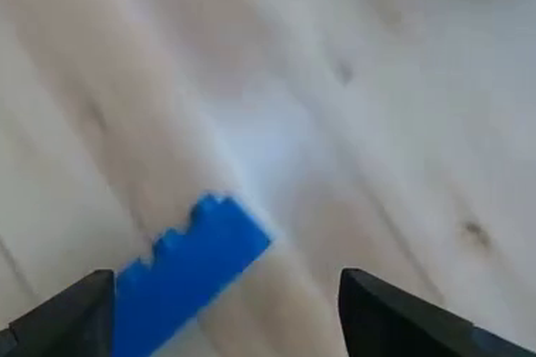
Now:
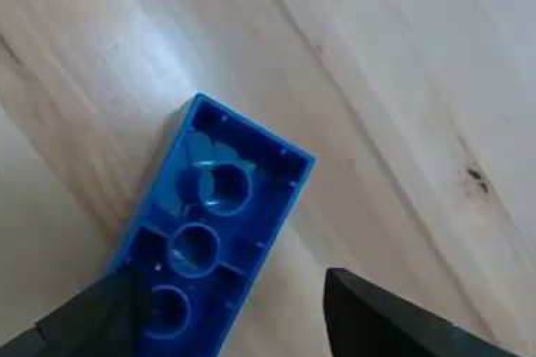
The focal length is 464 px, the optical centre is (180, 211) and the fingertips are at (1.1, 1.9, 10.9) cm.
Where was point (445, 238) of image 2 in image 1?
[445, 282]
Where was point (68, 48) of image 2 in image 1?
[140, 118]
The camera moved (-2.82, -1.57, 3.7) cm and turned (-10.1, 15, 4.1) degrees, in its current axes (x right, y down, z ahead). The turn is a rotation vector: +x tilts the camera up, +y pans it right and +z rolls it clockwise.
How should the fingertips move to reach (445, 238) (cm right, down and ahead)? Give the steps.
In image 1: (445, 282)
Lens distortion: small
Without the rotation = (445, 282) rotated by (10.1, -15, -4.1) degrees = (302, 183)
Shift in x = 302 - 445 = -143 px
Pixels from centre = 302 - 180 = 122 px
Depth = (focal length * move right - pixels from centre * move ahead) / shift = (464 * (-2.82) - 122 * 3.7) / (-143) = (-1308.48 - 451.4) / (-143) = -1759.88 / (-143) = 12.3 cm
Right of the camera = (x - centre x) * depth / focal length = (445 - 180) * 12.3 / 464 = 7.0 cm
Down from the camera = (y - centre y) * depth / focal length = (238 - 211) * 12.3 / 464 = 0.7 cm
From the fingertips = (right, down, depth) - fingertips = (7.0, 0.7, 12.3) - (1.1, 1.9, 10.9) = (5.9, -1.2, 1.4) cm
Between the fingers? no
